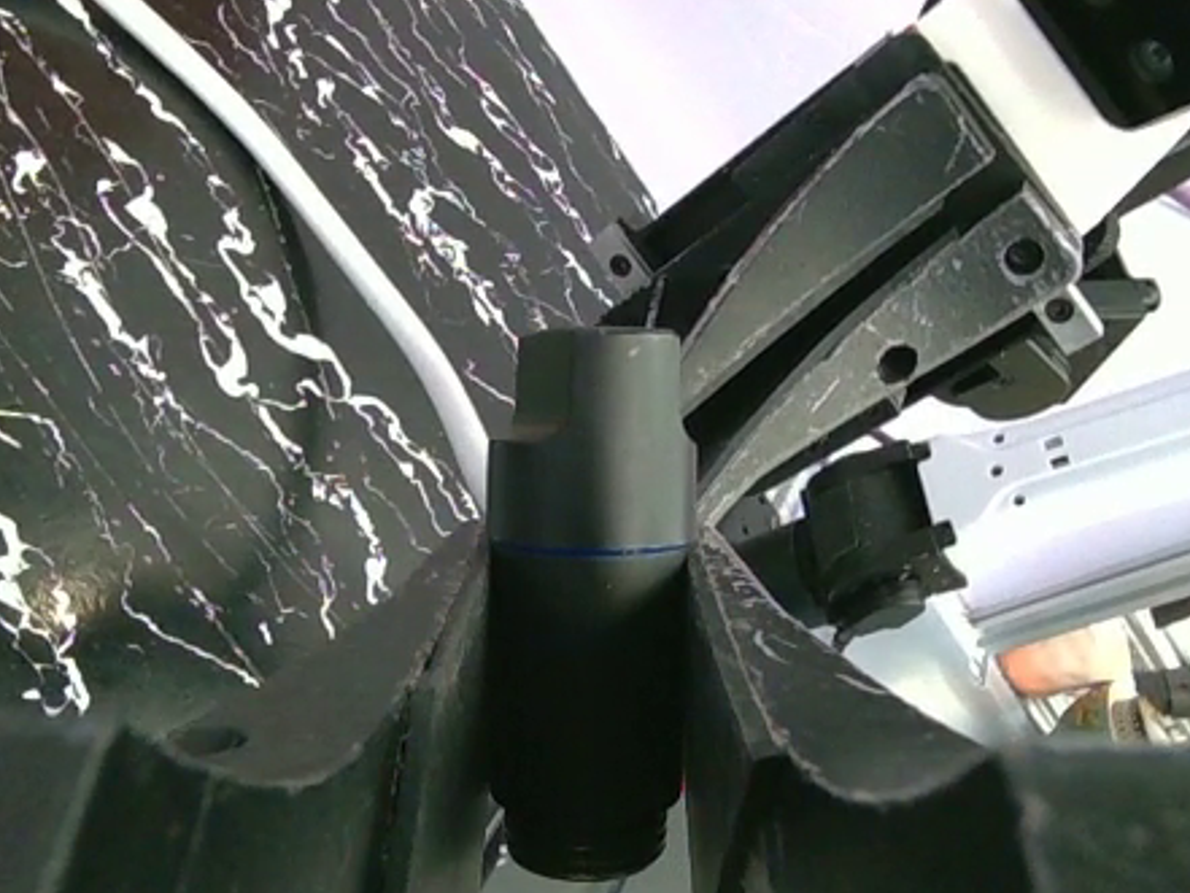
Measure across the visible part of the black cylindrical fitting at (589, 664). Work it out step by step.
Real size ~ 6.2 cm
Edges: (587, 878), (594, 330)
Size in pixels = sqrt((594 - 587)**2 + (878 - 330)**2) = 548 px
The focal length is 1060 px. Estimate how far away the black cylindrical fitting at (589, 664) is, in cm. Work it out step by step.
Distance from the camera = focal length * real size / size in pixels = 1060 * 6.2 / 548 = 12.0 cm
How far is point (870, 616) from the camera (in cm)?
54.9
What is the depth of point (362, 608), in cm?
43.5
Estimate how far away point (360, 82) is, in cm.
58.6
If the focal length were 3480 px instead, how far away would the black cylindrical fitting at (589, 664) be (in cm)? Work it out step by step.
Distance from the camera = focal length * real size / size in pixels = 3480 * 6.2 / 548 = 39.4 cm
